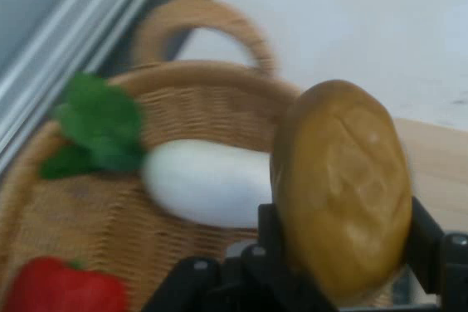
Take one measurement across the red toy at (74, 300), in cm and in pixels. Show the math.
True span ≈ 8.1 cm
Edges: (6, 300), (128, 300)
Span in the image = 128 − 6 = 122 px
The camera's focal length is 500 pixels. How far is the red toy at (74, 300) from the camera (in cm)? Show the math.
Distance from the camera = focal length × true span ÷ span in the image = 500 × 8.1 ÷ 122 = 33.2 cm
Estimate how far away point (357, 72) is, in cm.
43.9
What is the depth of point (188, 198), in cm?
36.3
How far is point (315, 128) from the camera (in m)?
0.16
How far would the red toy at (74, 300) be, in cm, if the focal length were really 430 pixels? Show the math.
Distance from the camera = focal length × true span ÷ span in the image = 430 × 8.1 ÷ 122 = 28.5 cm
